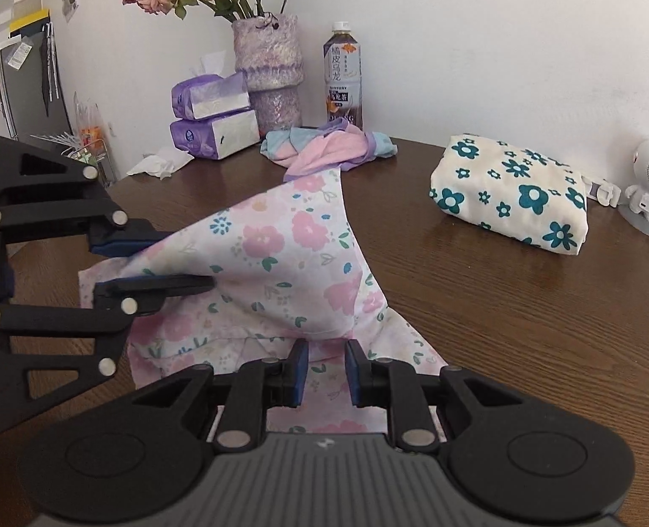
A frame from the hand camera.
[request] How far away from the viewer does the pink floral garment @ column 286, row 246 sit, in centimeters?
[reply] Roughly 14.3 centimeters.
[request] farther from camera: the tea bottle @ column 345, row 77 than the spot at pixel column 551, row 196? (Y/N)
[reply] Y
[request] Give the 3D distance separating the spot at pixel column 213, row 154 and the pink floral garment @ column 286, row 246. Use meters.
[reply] Somewhere around 0.405 meters.
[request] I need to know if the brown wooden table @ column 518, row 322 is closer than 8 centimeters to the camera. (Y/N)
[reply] N
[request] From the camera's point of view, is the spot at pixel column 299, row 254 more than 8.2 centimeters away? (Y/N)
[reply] Y
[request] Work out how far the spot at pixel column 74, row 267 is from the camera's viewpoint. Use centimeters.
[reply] That's 28.8 centimeters.
